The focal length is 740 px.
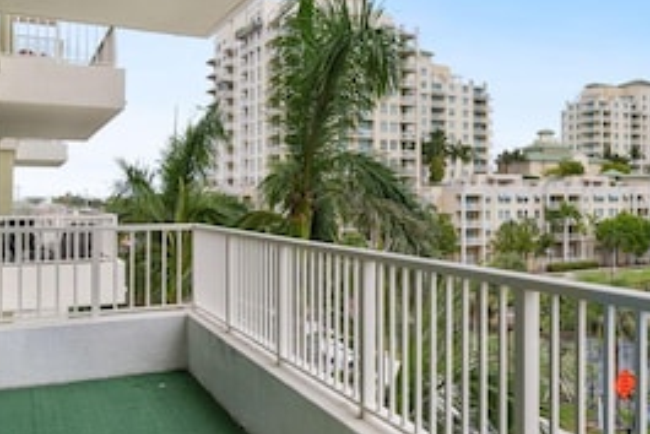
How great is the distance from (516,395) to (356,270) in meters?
1.22

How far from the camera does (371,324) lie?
3.09 meters

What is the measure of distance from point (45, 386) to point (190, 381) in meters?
1.00

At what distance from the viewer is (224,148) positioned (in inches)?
484

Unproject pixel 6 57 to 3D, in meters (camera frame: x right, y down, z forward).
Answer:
(-3.40, -1.77, 9.35)

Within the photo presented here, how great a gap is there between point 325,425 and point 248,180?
542cm

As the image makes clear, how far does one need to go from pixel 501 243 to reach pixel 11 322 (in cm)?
426

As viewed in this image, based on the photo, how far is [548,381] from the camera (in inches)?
78.7

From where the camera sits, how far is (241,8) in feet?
17.8

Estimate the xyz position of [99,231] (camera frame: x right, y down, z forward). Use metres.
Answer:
(-1.69, 0.12, 6.42)

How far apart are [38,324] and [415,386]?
4067 mm

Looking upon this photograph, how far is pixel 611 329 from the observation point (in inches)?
69.0

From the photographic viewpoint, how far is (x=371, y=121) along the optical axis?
6944 mm

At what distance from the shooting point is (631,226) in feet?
9.82

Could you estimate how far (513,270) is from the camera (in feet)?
7.44

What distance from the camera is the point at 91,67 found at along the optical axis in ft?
31.3

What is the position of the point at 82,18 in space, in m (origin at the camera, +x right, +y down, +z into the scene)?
(-1.69, -1.45, 6.03)
